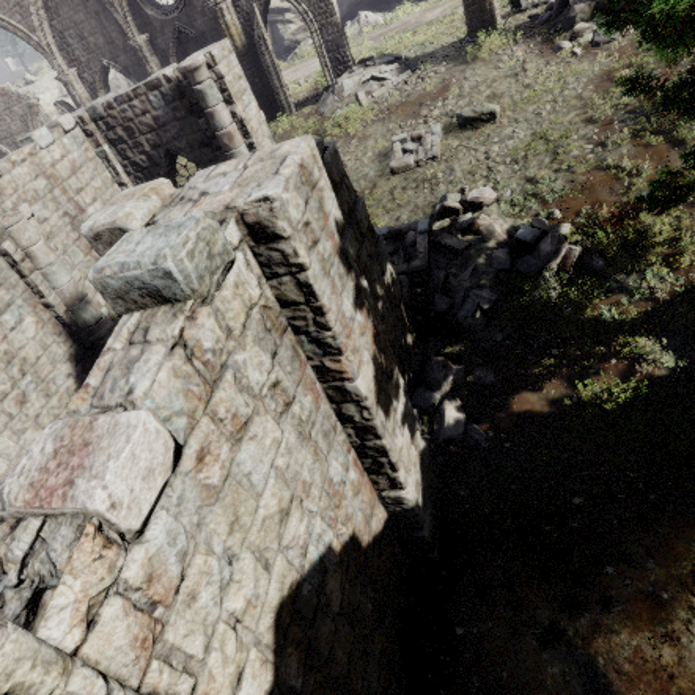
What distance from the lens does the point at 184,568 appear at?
2876mm

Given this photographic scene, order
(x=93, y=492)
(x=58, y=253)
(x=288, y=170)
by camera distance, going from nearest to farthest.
1. (x=93, y=492)
2. (x=288, y=170)
3. (x=58, y=253)

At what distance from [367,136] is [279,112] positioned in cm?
599

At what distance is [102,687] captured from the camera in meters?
1.80

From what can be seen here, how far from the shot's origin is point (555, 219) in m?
10.6

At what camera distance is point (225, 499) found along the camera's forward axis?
3.33 meters

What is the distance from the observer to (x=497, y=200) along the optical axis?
38.2 feet

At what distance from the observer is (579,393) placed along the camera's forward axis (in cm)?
823

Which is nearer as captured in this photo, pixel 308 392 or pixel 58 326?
pixel 308 392

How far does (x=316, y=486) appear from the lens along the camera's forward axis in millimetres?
4738

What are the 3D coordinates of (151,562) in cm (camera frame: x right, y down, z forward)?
(-105, 115, 263)

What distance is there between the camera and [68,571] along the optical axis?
2.15m

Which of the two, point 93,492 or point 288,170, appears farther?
point 288,170

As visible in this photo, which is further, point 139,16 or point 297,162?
point 139,16

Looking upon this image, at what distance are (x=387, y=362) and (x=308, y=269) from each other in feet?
7.54

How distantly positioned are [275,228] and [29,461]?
7.57 feet

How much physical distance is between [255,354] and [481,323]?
638 cm

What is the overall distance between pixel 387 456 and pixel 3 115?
82.7ft

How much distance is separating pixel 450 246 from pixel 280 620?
314 inches

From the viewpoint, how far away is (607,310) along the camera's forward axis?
8.89m

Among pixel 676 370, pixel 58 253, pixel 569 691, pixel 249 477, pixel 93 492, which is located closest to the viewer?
pixel 93 492

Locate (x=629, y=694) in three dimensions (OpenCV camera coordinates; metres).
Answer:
(3.05, 3.79, 5.92)

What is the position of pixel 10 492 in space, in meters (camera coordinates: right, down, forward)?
(-1.74, 0.75, 2.46)
